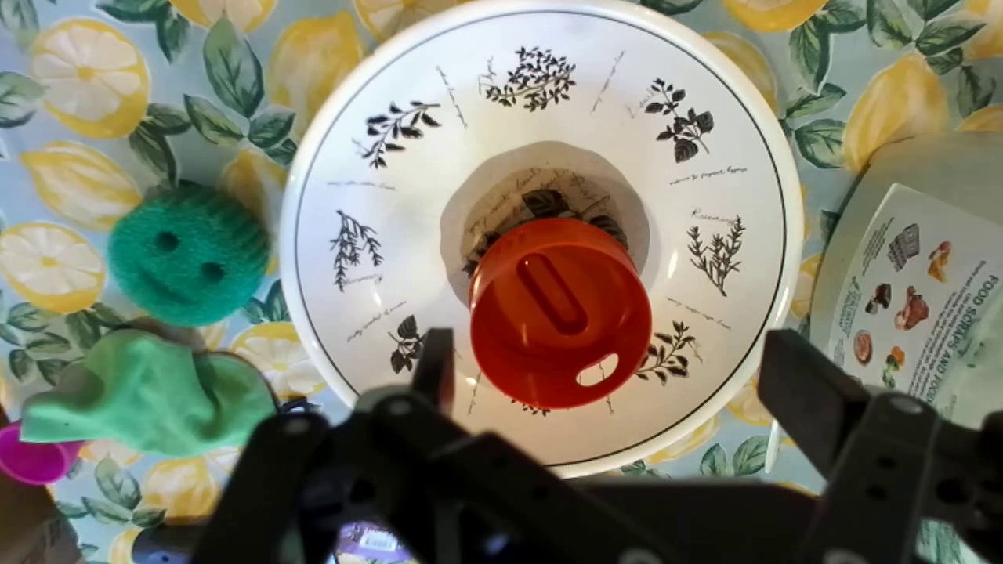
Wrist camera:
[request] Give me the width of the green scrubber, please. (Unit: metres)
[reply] Approx. 0.103 meters.
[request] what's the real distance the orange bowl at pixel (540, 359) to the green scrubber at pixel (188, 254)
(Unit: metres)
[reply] Approx. 0.257 meters.
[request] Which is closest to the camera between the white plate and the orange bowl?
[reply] The white plate.
